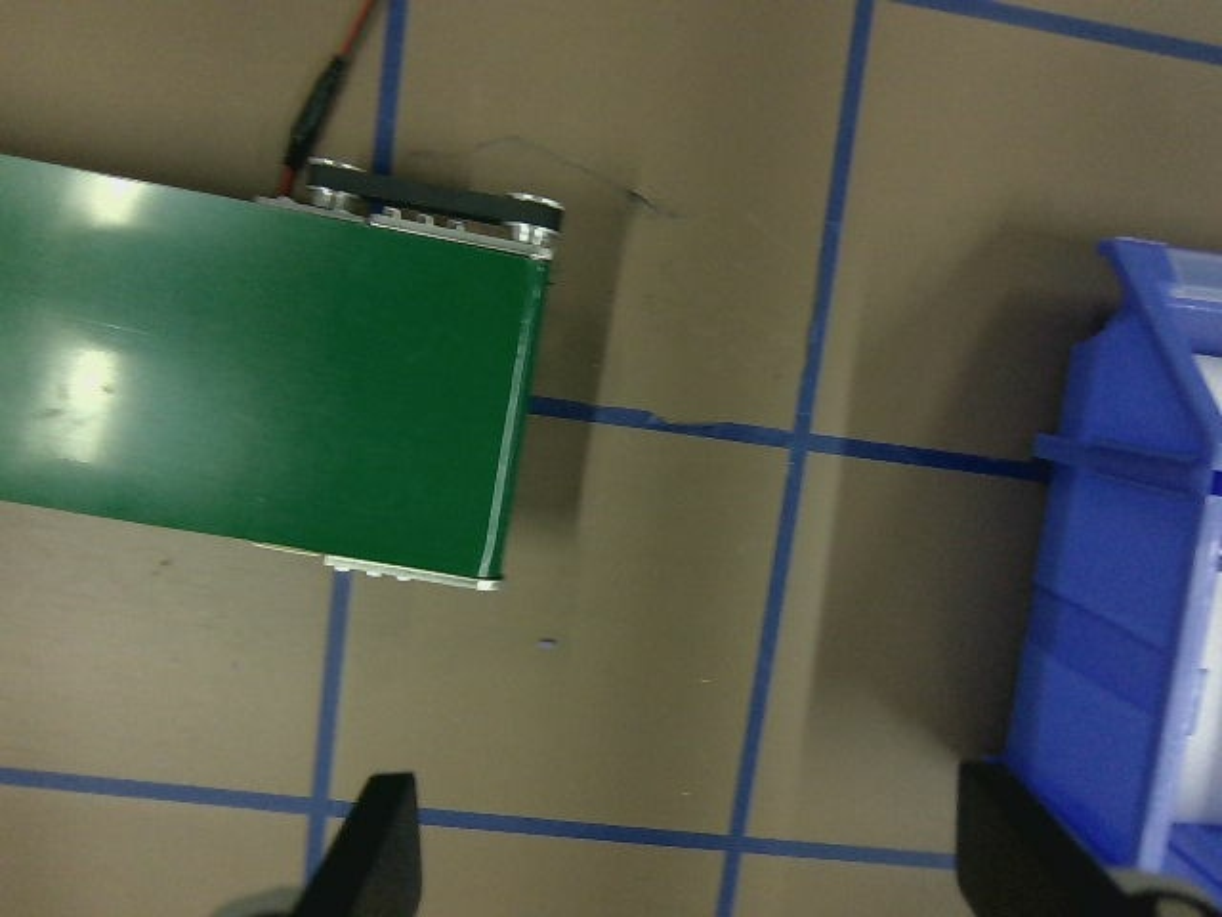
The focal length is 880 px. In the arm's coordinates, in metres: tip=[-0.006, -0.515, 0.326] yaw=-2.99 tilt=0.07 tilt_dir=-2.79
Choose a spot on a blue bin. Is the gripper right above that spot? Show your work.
Blue bin: pixel (1114, 740)
Spot straight below the gripper: (597, 518)
Gap right in the image ≈ 0.241 m
Gap up in the image ≈ -0.099 m
Image right, in the arm's axes = (cos(yaw), sin(yaw)) = (cos(-2.99), sin(-2.99)) = (-0.989, -0.151)
Image up, in the arm's axes = (-sin(yaw), cos(yaw)) = (0.151, -0.989)
Move = gap right × image right + gap up × image up = 0.241 × (-0.989, -0.151) + (-0.099) × (0.151, -0.989) = (-0.253, 0.062) m
Goal = tip + move = (-0.006, -0.515) + (-0.253, 0.062) = (-0.259, -0.453) m
Length of the move = √((-0.253)² + 0.062²) = 0.260 m
Lined up (within 0.02 m)? 0.260 ≥ 0.02, so no
